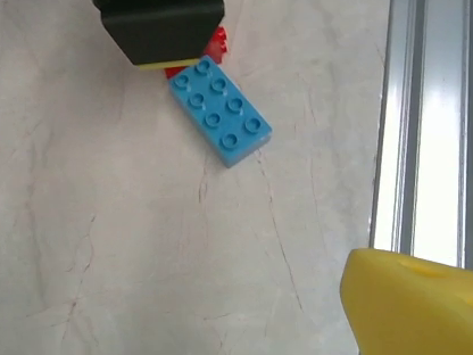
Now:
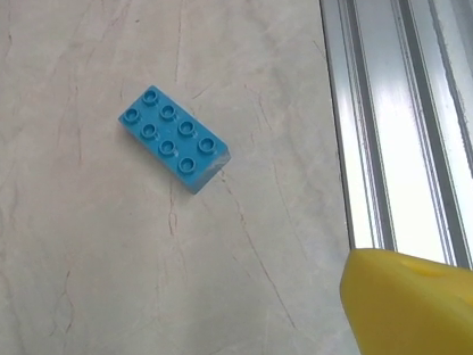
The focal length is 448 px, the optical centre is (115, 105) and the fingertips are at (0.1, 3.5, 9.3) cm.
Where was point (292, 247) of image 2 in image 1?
[313, 236]
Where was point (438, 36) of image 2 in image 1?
out of view
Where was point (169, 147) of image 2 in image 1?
[215, 119]
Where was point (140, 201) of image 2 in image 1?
[174, 165]
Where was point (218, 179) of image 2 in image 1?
[254, 159]
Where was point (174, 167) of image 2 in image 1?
[216, 140]
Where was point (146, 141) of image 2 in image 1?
[192, 109]
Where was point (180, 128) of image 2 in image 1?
[229, 103]
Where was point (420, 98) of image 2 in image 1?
[467, 121]
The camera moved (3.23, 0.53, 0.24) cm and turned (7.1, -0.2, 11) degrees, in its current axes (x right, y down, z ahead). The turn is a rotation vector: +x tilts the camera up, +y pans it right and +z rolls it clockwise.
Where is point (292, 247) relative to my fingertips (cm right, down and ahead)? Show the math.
Match in image 1: (313, 236)
Lens distortion: small
Without the rotation = (313, 236) rotated by (-7.1, 0.2, -11) degrees = (351, 256)
Shift in x = 351 - 292 = 59 px
Pixels from centre = 351 - 115 = 236 px
Depth = (focal length · move right - pixels from centre · move ahead) / shift = (448 · 3.23 - 236 · 0.24) / 59 = (1447.04 - 56.64) / 59 = 1390.4 / 59 = 23.6 cm
Right of the camera = (x - centre x) · depth / focal length = (292 - 115) · 23.6 / 448 = 9.3 cm
Down from the camera = (y - centre y) · depth / focal length = (247 - 105) · 23.6 / 448 = 7.5 cm
Offset = (right, down, depth) - fingertips = (9.3, 7.5, 23.6) - (0.1, 3.5, 9.3) = (9.2, 4.0, 14.3) cm
Is that point where the fingertips would close? no
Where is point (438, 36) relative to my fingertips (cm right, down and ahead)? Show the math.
Match in image 1: out of view, so can't triangulate
Estimated depth ≈ 25.8 cm
Right of the camera ≈ 18.9 cm
Down from the camera ≈ -4.0 cm
Offset = (right, down, depth) - fingertips = (18.9, -4.0, 25.8) - (0.1, 3.5, 9.3) = (18.8, -7.5, 16.5) cm
Is that point where the fingertips would close? no
